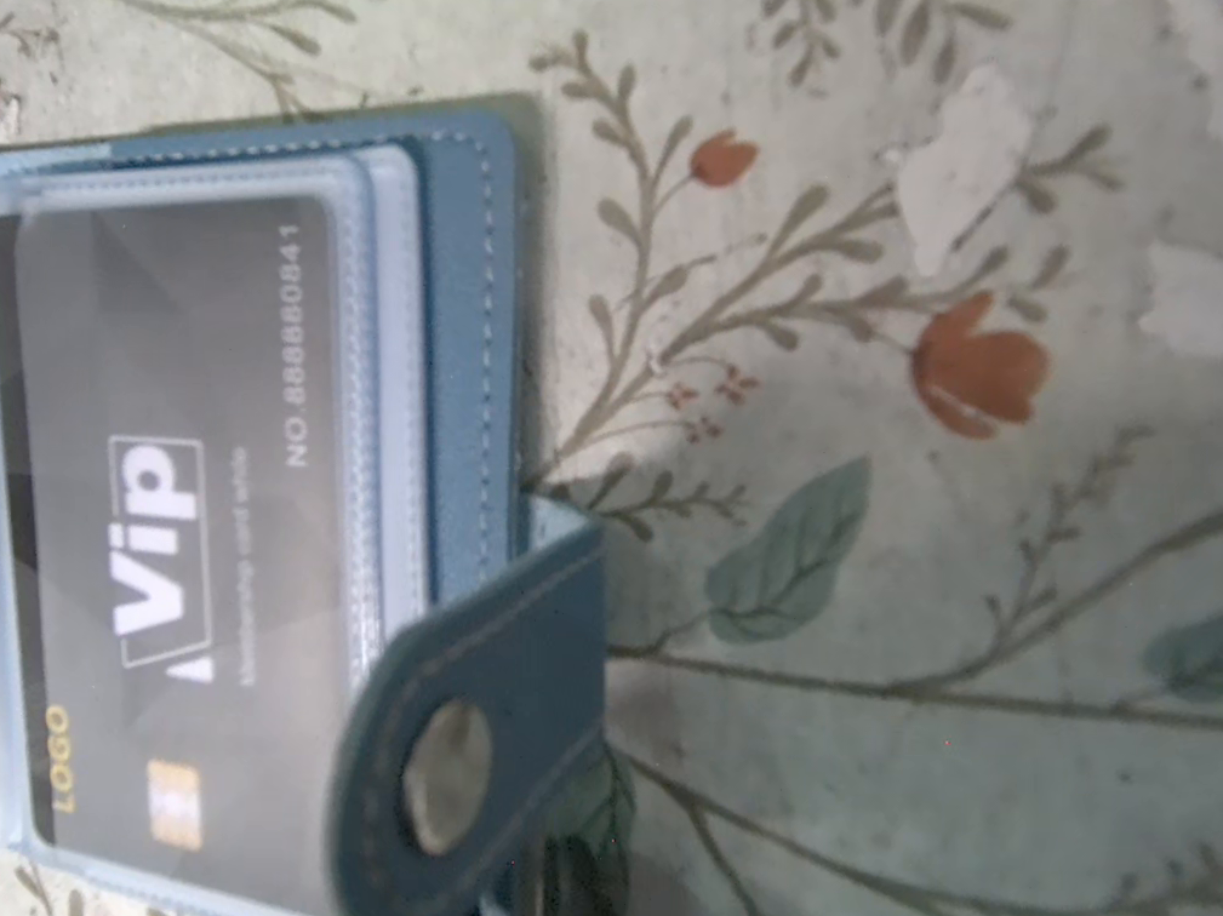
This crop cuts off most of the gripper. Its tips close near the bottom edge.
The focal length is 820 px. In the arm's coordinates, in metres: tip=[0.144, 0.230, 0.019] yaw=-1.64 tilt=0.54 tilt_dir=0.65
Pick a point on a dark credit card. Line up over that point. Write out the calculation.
Dark credit card: pixel (161, 310)
Where the gripper would land: (534, 836)
Gap right in the image: about -0.046 m
Gap up in the image: about 0.063 m
Image right, in the arm's axes = (cos(yaw), sin(yaw)) = (cos(-1.64), sin(-1.64)) = (-0.069, -0.998)
Image up, in the arm's axes = (-sin(yaw), cos(yaw)) = (0.998, -0.069)
Move = gap right * image right + gap up * image up = -0.046 * (-0.069, -0.998) + 0.063 * (0.998, -0.069) = (0.066, 0.042) m
New position = tip + move = (0.144, 0.230) + (0.066, 0.042) = (0.210, 0.272) m
Length of the move = sqrt(0.066^2 + 0.042^2) = 0.078 m
Lined up to begin with (within 0.02 m)? 0.078 >= 0.02, so no
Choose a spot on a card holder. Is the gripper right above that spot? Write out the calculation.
Card holder: pixel (16, 356)
Where the gripper would land: (534, 836)
Gap right in the image: about -0.071 m
Gap up in the image: about 0.057 m
Image right, in the arm's axes = (cos(yaw), sin(yaw)) = (cos(-1.64), sin(-1.64)) = (-0.069, -0.998)
Image up, in the arm's axes = (-sin(yaw), cos(yaw)) = (0.998, -0.069)
Move = gap right * image right + gap up * image up = -0.071 * (-0.069, -0.998) + 0.057 * (0.998, -0.069) = (0.062, 0.067) m
New position = tip + move = (0.144, 0.230) + (0.062, 0.067) = (0.206, 0.297) m
Length of the move = sqrt(0.062^2 + 0.067^2) = 0.091 m
Lined up (within 0.02 m)? 0.091 >= 0.02, so no
